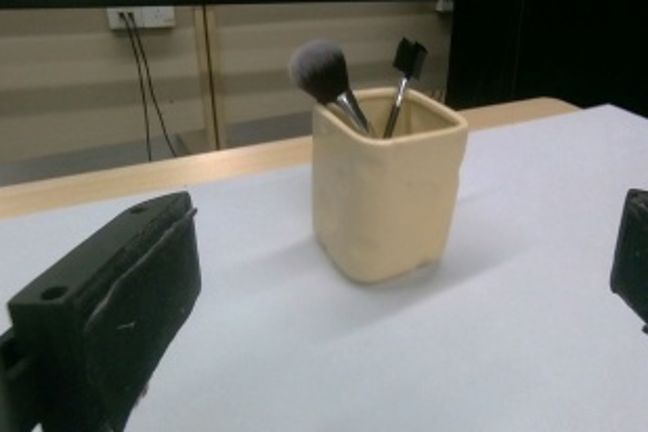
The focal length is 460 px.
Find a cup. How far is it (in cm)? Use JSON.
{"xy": [389, 189], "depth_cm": 26.5}
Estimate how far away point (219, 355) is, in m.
0.252
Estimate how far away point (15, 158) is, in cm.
124.8
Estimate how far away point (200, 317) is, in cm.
27.5
